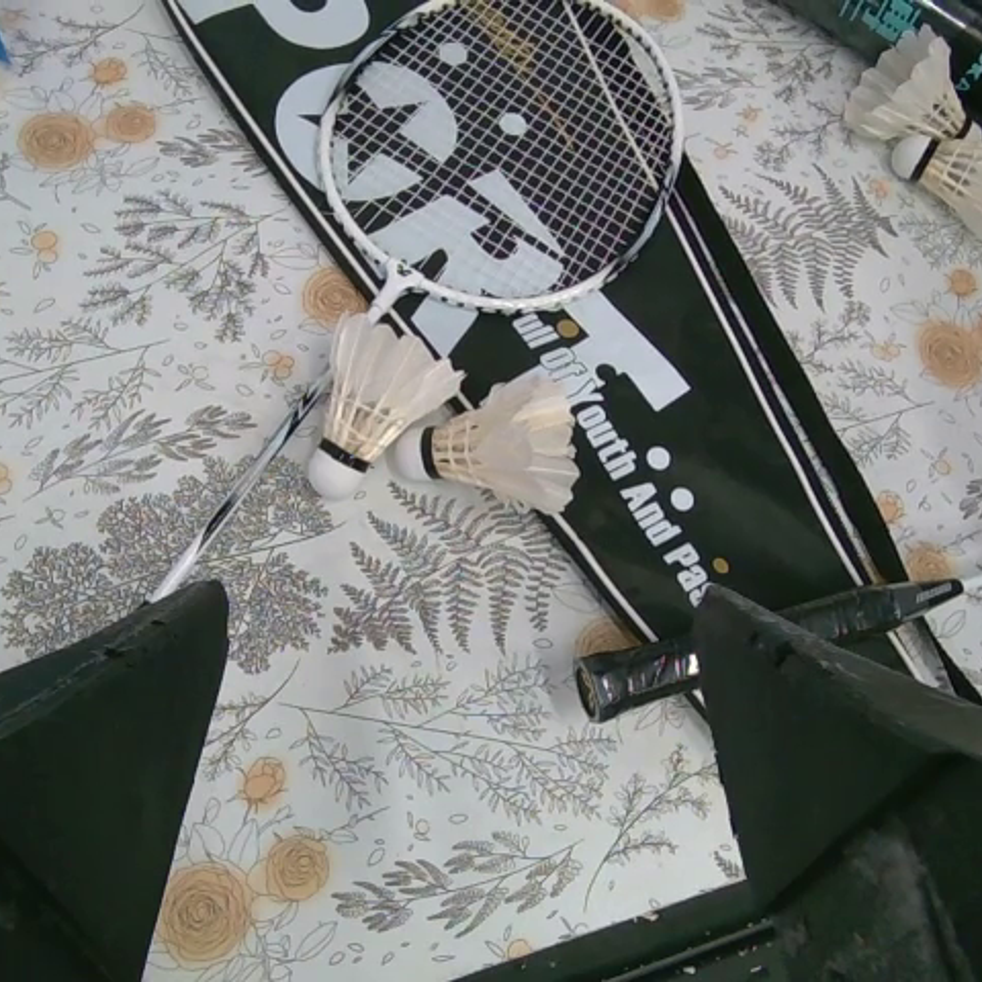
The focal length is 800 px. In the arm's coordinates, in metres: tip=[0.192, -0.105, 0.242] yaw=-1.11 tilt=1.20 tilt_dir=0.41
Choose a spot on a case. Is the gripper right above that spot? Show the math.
Case: at (772, 451)
Going straight down, the gripper lands at: (392, 704)
Gap right in the picture: about 0.195 m
Gap up in the picture: about 0.136 m
Picture right, in the arm's axes = (cos(yaw), sin(yaw)) = (cos(-1.11), sin(-1.11)) = (0.445, -0.896)
Picture up, in the arm's axes = (-sin(yaw), cos(yaw)) = (0.896, 0.445)
Move = gap right * picture right + gap up * picture up = 0.195 * (0.445, -0.896) + 0.136 * (0.896, 0.445) = (0.209, -0.114) m
New position = tip + move = (0.192, -0.105) + (0.209, -0.114) = (0.401, -0.219) m
Length of the move = sqrt(0.209^2 + (-0.114)^2) = 0.238 m
Lined up (within 0.02 m)? 0.238 >= 0.02, so no
